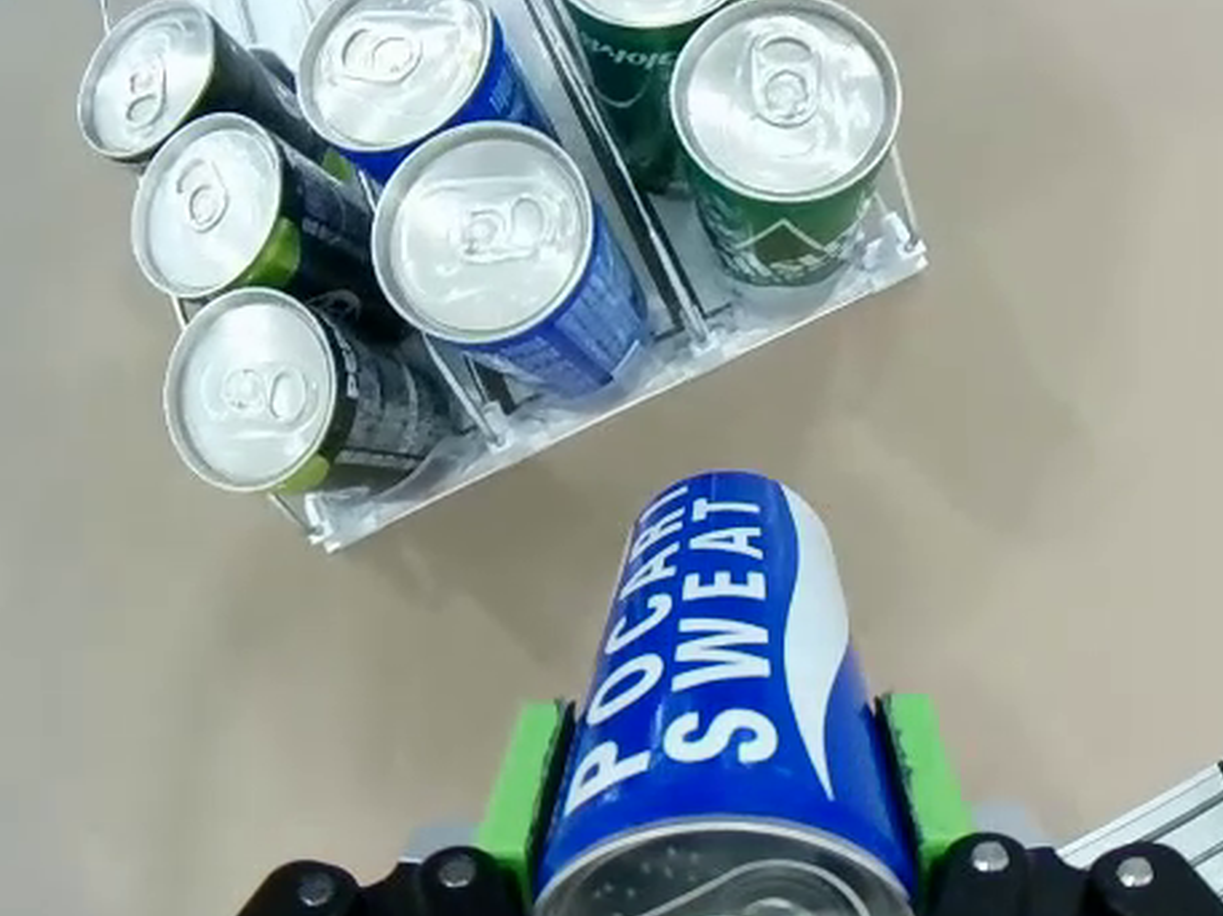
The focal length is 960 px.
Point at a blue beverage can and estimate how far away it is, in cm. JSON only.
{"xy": [729, 866], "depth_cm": 9.9}
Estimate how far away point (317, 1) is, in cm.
35.8
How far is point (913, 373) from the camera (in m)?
0.346
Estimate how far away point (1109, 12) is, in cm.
35.1
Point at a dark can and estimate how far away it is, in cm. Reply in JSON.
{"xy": [282, 403], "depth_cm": 22.6}
